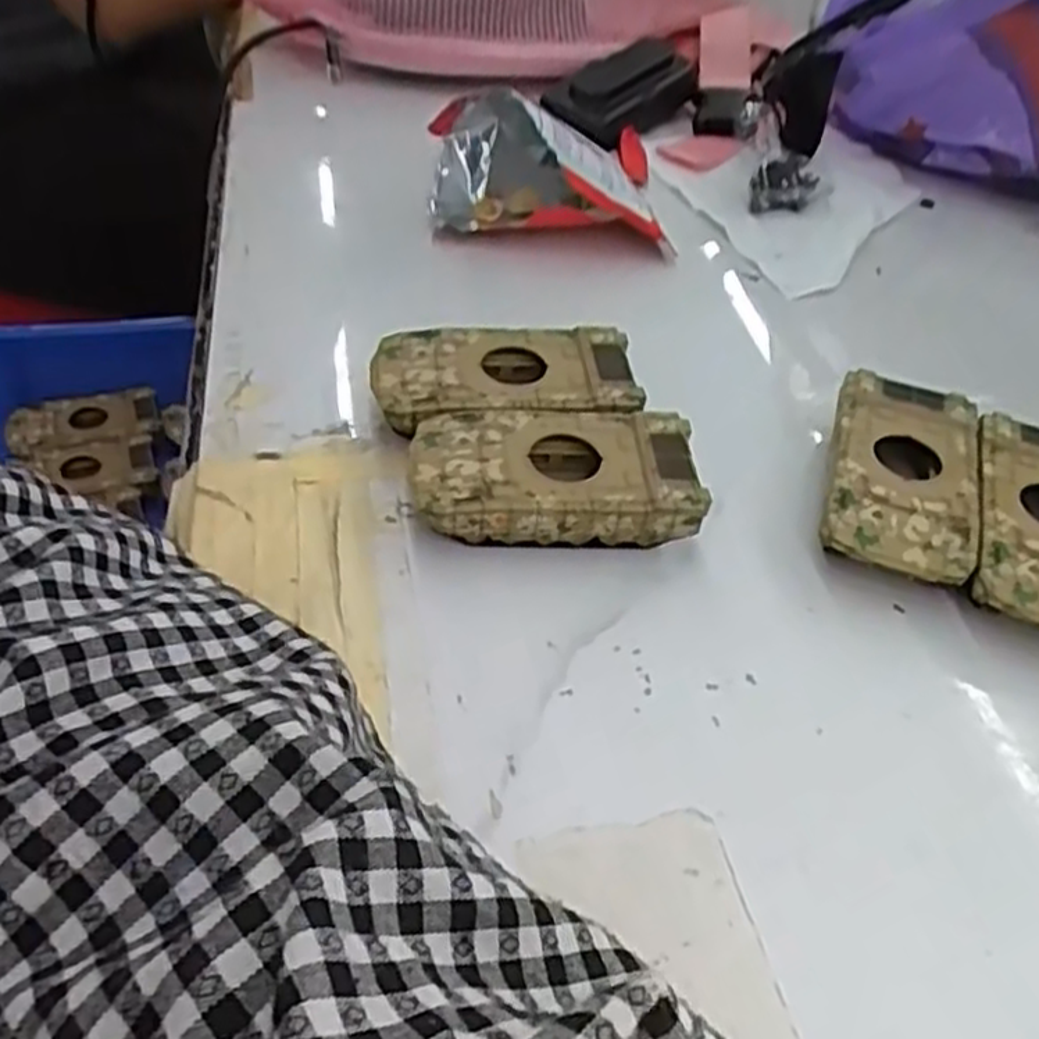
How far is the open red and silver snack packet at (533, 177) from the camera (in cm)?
46.0
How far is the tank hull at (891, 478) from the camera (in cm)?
34.7
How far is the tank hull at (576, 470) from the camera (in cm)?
33.2
